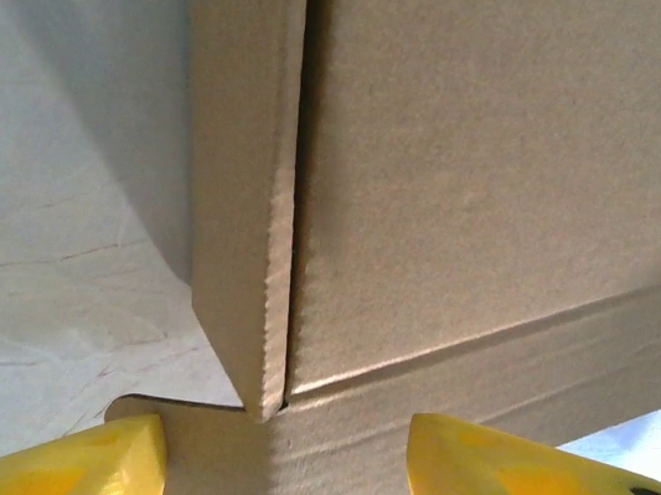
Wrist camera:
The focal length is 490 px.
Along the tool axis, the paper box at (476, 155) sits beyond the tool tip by 2.2 cm.
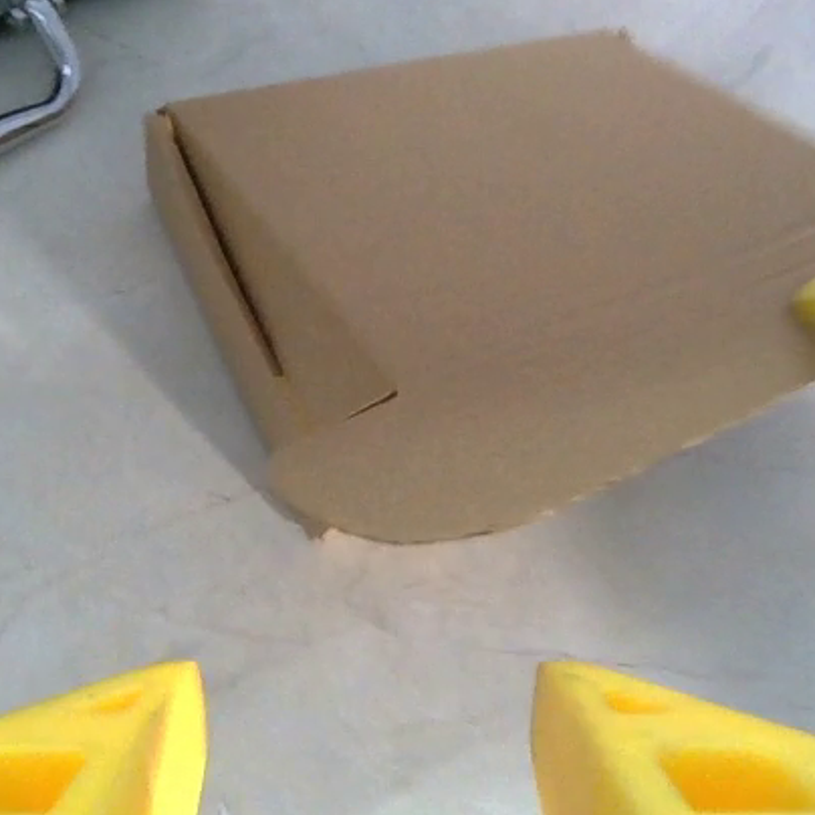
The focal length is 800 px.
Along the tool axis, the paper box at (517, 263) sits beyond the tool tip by 14.0 cm.
